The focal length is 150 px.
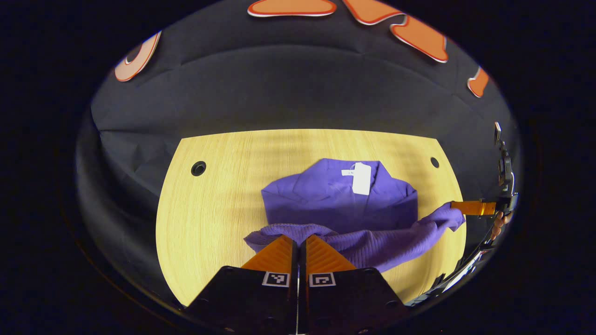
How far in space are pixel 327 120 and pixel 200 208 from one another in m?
0.473

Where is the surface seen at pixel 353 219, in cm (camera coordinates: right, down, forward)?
(13.6, 13.8, 32.9)

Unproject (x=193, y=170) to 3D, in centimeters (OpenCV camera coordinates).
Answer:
(-34.0, -0.1, 39.9)

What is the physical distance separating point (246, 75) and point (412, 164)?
0.602 m

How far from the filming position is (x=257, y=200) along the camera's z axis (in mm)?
361

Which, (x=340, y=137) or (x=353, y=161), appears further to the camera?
(x=340, y=137)

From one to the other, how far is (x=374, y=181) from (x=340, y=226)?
6.92 inches

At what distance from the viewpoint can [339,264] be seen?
8.2 cm

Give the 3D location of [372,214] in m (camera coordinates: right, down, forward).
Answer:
(0.194, 0.131, 0.335)

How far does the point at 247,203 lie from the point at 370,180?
0.343 meters

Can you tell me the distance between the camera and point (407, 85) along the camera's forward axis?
0.222 metres

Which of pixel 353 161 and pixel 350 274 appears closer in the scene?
pixel 350 274

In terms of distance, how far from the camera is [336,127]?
0.465m

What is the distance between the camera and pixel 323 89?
289 millimetres

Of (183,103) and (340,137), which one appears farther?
(340,137)

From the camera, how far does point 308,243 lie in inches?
4.63

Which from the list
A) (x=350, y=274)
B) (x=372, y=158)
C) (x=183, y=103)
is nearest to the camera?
(x=350, y=274)

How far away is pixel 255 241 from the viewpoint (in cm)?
14.5

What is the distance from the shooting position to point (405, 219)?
319mm

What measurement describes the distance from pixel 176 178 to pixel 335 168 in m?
0.510

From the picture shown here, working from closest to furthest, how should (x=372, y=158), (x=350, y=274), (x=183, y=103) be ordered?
(x=350, y=274), (x=183, y=103), (x=372, y=158)

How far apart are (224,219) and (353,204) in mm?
332

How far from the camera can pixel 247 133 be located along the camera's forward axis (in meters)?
0.475
